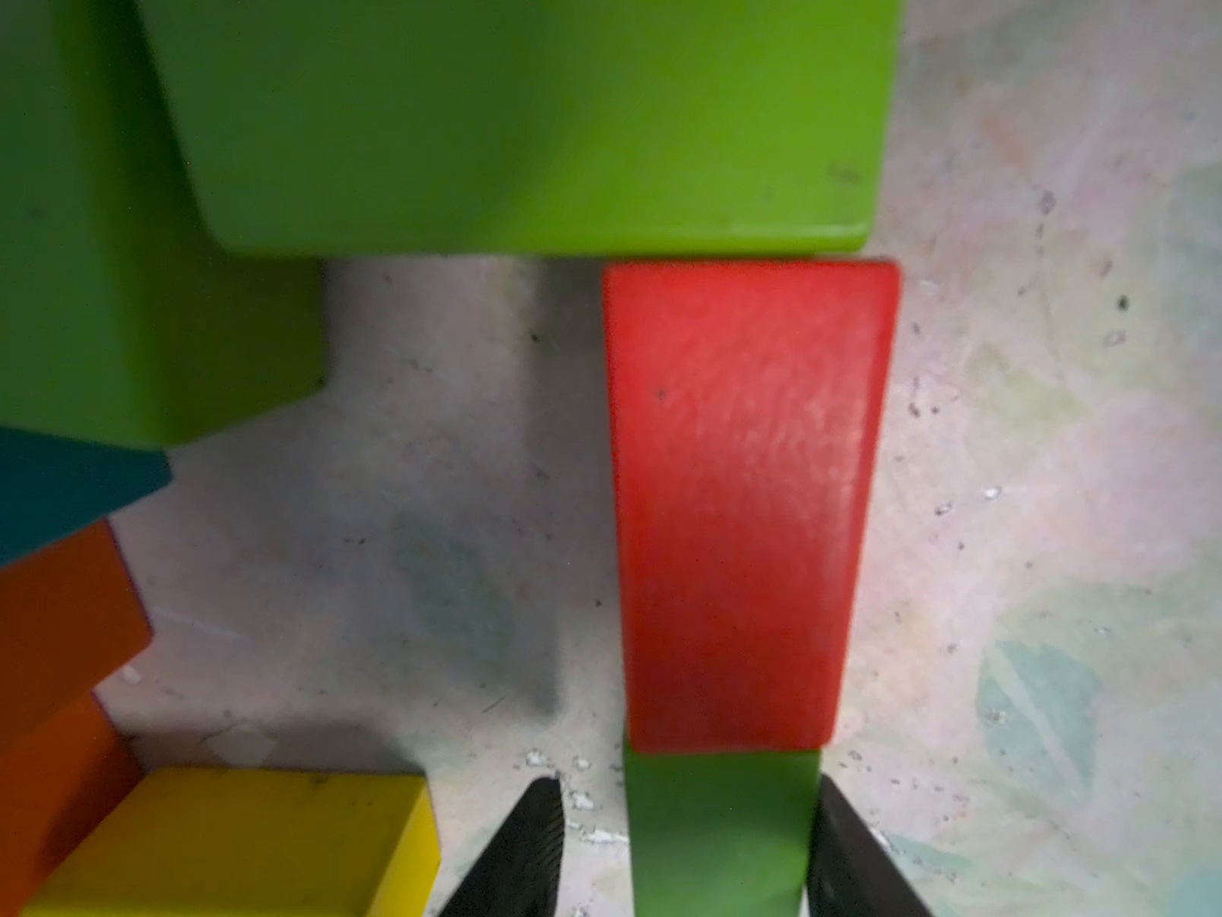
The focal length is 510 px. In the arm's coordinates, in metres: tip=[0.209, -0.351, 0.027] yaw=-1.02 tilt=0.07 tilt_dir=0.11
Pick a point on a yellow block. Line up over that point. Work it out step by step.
Yellow block: pixel (218, 842)
Where the gripper would land: (682, 714)
Error right in the image ≈ -0.090 m
Error up in the image ≈ -0.015 m
Image right, in the arm's axes = (cos(yaw), sin(yaw)) = (cos(-1.02), sin(-1.02)) = (0.523, -0.852)
Image up, in the arm's axes = (-sin(yaw), cos(yaw)) = (0.852, 0.523)
Move = error right * image right + error up * image up = -0.090 * (0.523, -0.852) + (-0.015) * (0.852, 0.523) = (-0.060, 0.069) m
Target = tip + move = (0.209, -0.351) + (-0.060, 0.069) = (0.149, -0.282) m
Length of the move = sqrt((-0.060)^2 + 0.069^2) = 0.091 m
Lined up to begin with (within 0.02 m)? 0.091 >= 0.02, so no
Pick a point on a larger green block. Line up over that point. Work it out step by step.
Larger green block: pixel (132, 338)
Where the gripper would land: (682, 714)
Error right in the image ≈ -0.050 m
Error up in the image ≈ 0.077 m
Image right, in the arm's axes = (cos(yaw), sin(yaw)) = (cos(-1.02), sin(-1.02)) = (0.523, -0.852)
Image up, in the arm's axes = (-sin(yaw), cos(yaw)) = (0.852, 0.523)
Move = error right * image right + error up * image up = -0.050 * (0.523, -0.852) + 0.077 * (0.852, 0.523) = (0.039, 0.083) m
Target = tip + move = (0.209, -0.351) + (0.039, 0.083) = (0.248, -0.268) m
Length of the move = sqrt(0.039^2 + 0.083^2) = 0.092 m
Lined up to begin with (within 0.02 m)? 0.092 >= 0.02, so no
